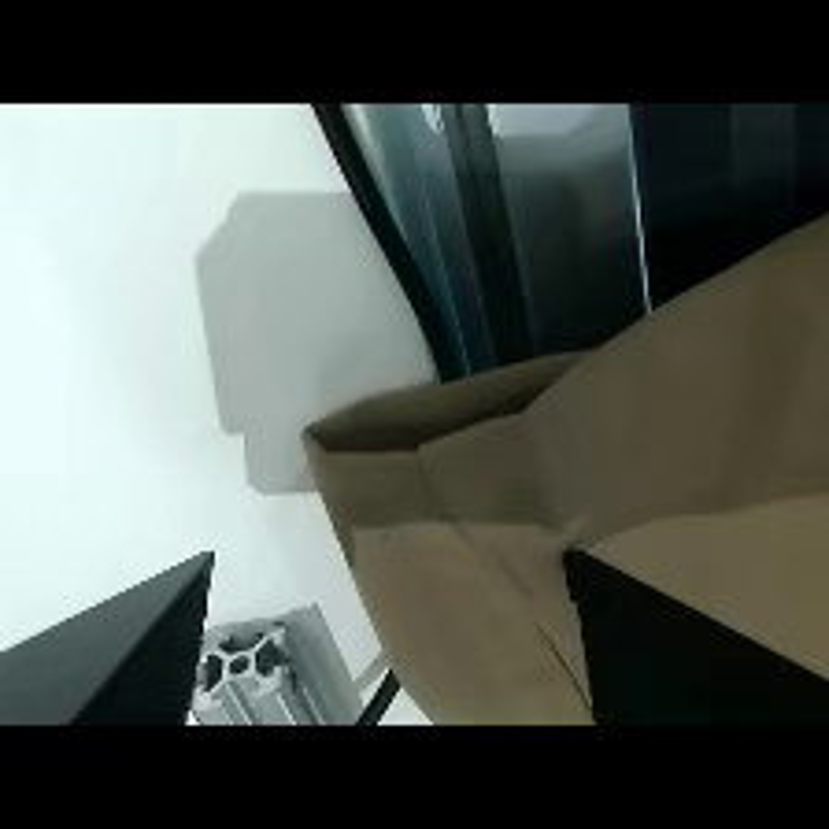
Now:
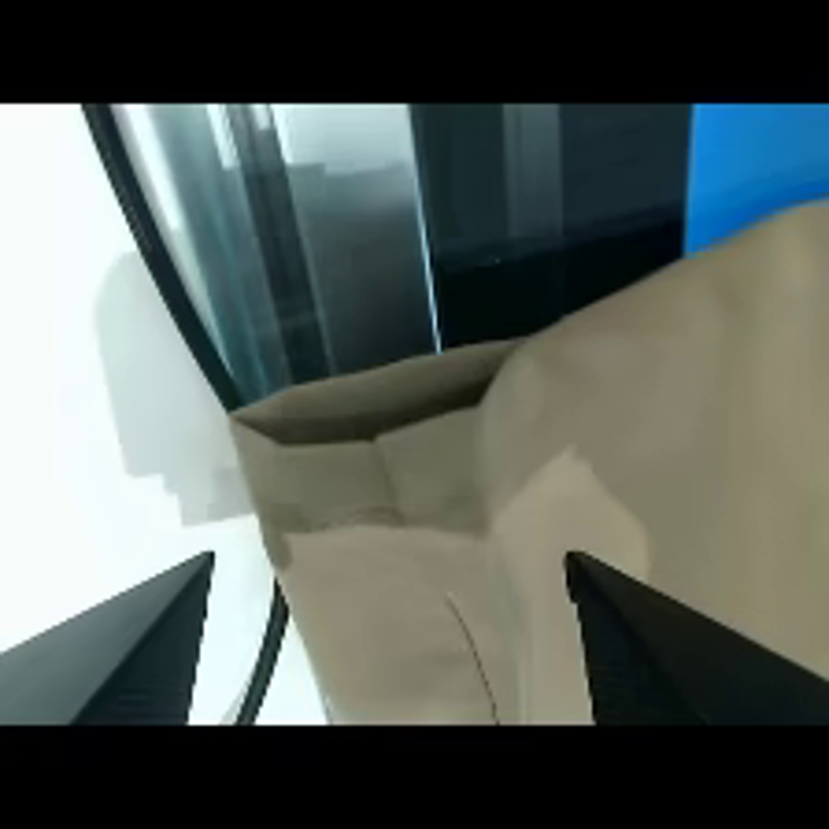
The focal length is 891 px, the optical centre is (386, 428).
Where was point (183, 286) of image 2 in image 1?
[352, 143]
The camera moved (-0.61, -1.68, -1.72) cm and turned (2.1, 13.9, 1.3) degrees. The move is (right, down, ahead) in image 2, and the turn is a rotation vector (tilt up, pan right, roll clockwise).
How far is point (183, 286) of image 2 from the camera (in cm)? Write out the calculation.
Same point in image 1: (352, 143)
Lens distortion: small
With the camera's turn undone = (352, 143) rotated by (-2.1, -13.9, -1.3) degrees = (124, 171)
Parallax in y = 171 − 286 = -115 px
Pixels from centre = 171 − 428 = -257 px
Depth = (focal length × move down − pixels from centre × move ahead) / parallax = (891 × (-1.68) − (-257) × (-1.72)) / (-115) = (-1496.88 − 442.04) / (-115) = -1938.92 / (-115) = 16.9 cm
